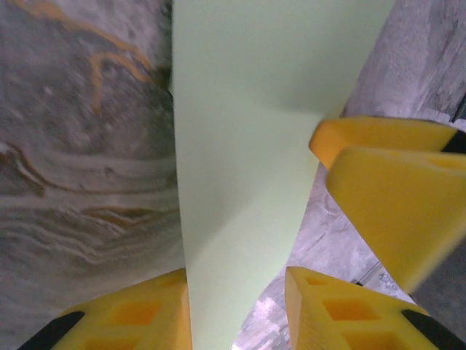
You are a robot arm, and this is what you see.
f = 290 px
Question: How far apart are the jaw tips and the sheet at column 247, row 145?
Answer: 4.6cm

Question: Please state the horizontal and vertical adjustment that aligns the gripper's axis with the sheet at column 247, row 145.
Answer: right 0.2cm, then up 3.8cm

